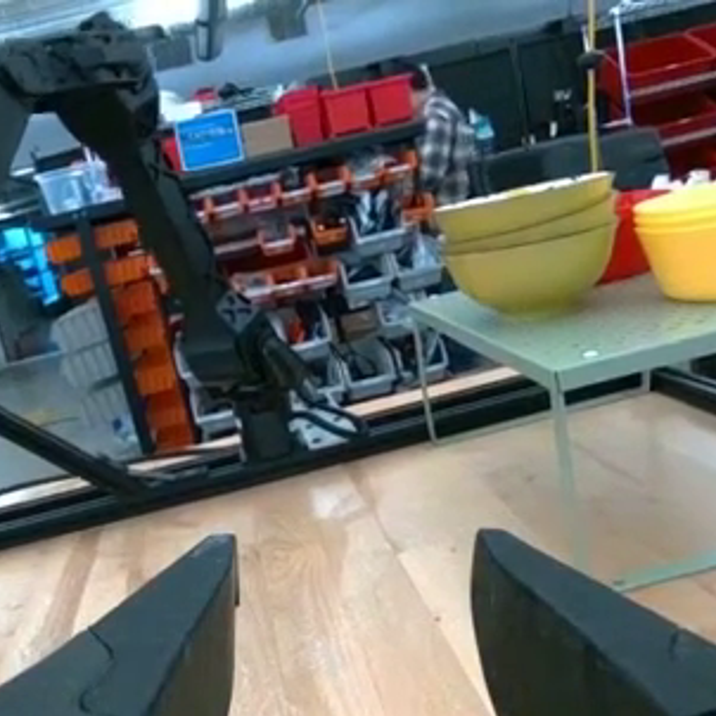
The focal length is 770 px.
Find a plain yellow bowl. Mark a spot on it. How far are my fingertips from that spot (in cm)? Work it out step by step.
Where the fingertips would meet: at (347, 561), depth ≈ 10.9 cm
Plain yellow bowl: at (520, 209), depth ≈ 46.6 cm
Ahead = object depth - fingertip depth = 46.6 - 10.9 = 35.7 cm
Right of the fingertips ≈ 14.0 cm
Down from the fingertips ≈ -15.3 cm
Distance = sqrt(ahead^2 + right^2 + down^2) = sqrt(35.7^2 + 14.0^2 + (-15.3)^2) = 41.3 cm
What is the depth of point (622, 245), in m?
0.53
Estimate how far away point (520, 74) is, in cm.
429.8
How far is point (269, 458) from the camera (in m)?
0.74
